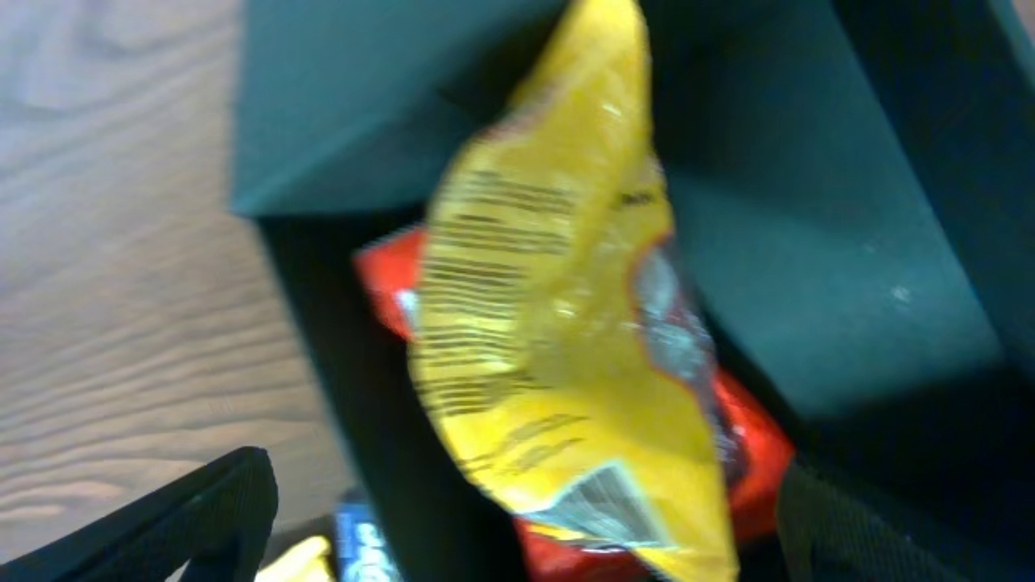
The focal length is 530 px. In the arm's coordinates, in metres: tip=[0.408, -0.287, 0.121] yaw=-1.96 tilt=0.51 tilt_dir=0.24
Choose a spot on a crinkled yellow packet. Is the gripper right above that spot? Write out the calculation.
Crinkled yellow packet: at (550, 324)
Where the gripper would land: (536, 453)
Error right in the picture ≈ -0.003 m
Error up in the picture ≈ 0.025 m
Picture right, in the arm's axes = (cos(yaw), sin(yaw)) = (cos(-1.96), sin(-1.96)) = (-0.379, -0.925)
Picture up, in the arm's axes = (-sin(yaw), cos(yaw)) = (0.925, -0.379)
Move = error right × picture right + error up × picture up = -0.003 × (-0.379, -0.925) + 0.025 × (0.925, -0.379) = (0.024, -0.007) m
Goal = tip + move = (0.408, -0.287) + (0.024, -0.007) = (0.432, -0.294) m
Distance to move = √(0.024² + (-0.007)²) = 0.025 m
Lined up (within 0.02 m)? 0.025 ≥ 0.02, so no
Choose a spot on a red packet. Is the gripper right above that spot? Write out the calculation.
Red packet: at (752, 445)
Where the gripper would land: (536, 453)
Error right in the picture ≈ 0.049 m
Error up in the picture ≈ -0.018 m
Picture right, in the arm's axes = (cos(yaw), sin(yaw)) = (cos(-1.96), sin(-1.96)) = (-0.379, -0.925)
Picture up, in the arm's axes = (-sin(yaw), cos(yaw)) = (0.925, -0.379)
Move = error right × picture right + error up × picture up = 0.049 × (-0.379, -0.925) + (-0.018) × (0.925, -0.379) = (-0.035, -0.039) m
Goal = tip + move = (0.408, -0.287) + (-0.035, -0.039) = (0.373, -0.326) m
Distance to move = √((-0.035)² + (-0.039)²) = 0.052 m
Lined up (within 0.02 m)? 0.052 ≥ 0.02, so no
